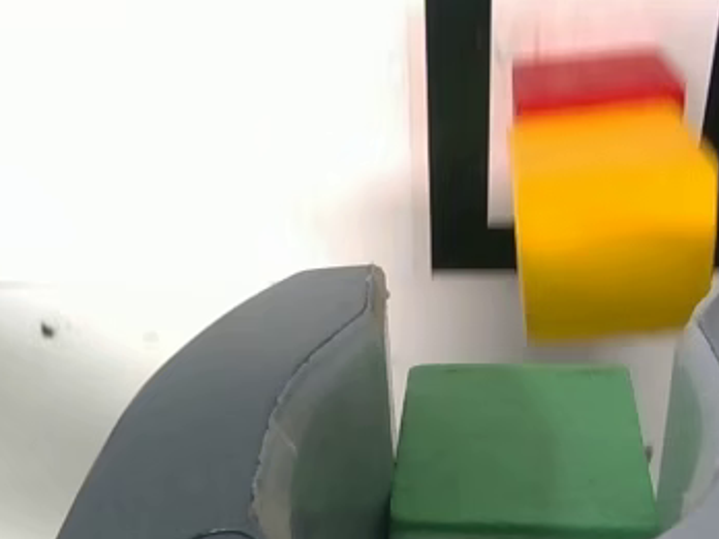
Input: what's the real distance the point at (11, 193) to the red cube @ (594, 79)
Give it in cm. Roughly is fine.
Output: 19 centimeters
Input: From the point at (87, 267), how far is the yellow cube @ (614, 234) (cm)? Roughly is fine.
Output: 19 centimeters
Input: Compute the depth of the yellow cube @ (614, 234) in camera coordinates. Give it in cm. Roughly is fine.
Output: 16 centimeters
